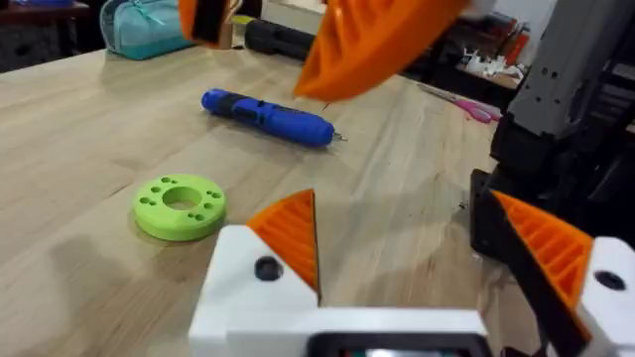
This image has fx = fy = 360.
Q1. Assess if the spot at (x=279, y=150) is at a larger distance from the camera than the spot at (x=633, y=306). Answer yes or no.
A1. yes

Q2. Please tell me the depth of the spot at (x=443, y=141) as seen from the camera. I need it in inches.
A2. The depth is 26.6 inches.

Q3. Am I right that the spot at (x=414, y=216) is closer to the camera than the spot at (x=417, y=24), or not? Answer yes or no.
A3. no

Q4. What depth does the camera see the spot at (x=332, y=96) at, in inches?
A4. 5.1 inches or so.

Q5. What is the distance between the spot at (x=332, y=96) and the spot at (x=217, y=121), measured point to point, in inches?
A5. Roughly 18.3 inches in a straight line.

